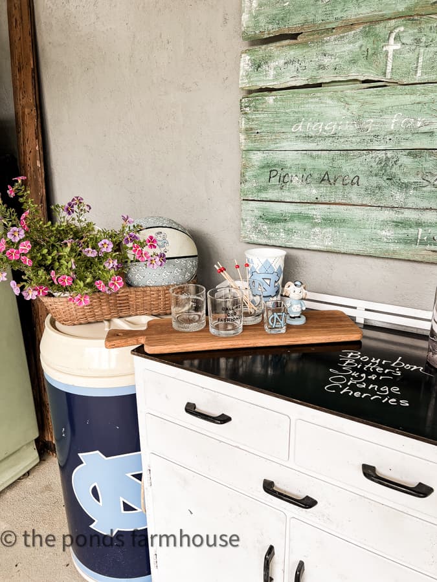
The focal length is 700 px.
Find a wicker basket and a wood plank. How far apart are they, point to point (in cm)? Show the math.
Wicker basket: at (111, 304), depth ≈ 162.3 cm
Wood plank: at (248, 335), depth ≈ 142.3 cm
Offset across the image ≈ 31.6 cm
Depth offset = 162.3 − 142.3 = 20.0 cm
Straight-line distance = √(offset across the image² + depth offset²) = √(31.6² + 20.0²) = 37.4 cm
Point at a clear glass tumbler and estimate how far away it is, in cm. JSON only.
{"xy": [225, 311], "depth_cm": 143.2}
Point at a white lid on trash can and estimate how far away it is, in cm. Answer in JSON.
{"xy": [88, 353], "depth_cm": 153.7}
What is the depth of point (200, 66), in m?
1.670
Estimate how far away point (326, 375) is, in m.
1.309
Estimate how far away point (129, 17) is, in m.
1.747
